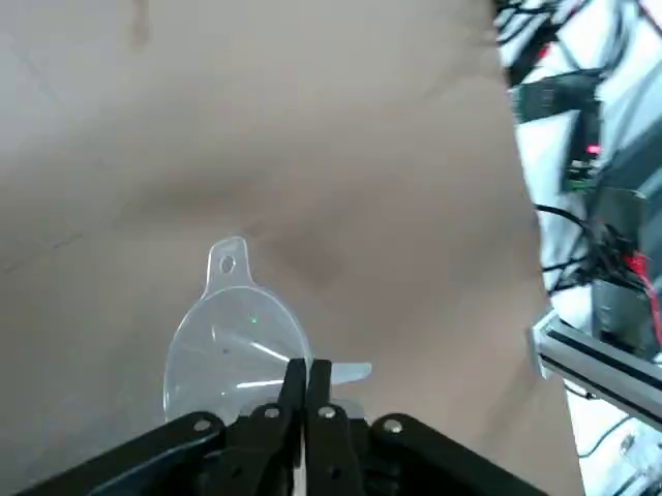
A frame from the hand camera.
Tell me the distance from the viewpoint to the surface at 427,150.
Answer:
31.4 cm
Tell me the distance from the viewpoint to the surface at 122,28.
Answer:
20.4 cm
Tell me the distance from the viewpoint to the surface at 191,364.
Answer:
25.9 cm
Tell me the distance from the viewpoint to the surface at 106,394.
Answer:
24.4 cm
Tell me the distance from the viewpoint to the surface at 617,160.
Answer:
42.9 cm
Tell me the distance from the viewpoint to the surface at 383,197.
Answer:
30.5 cm
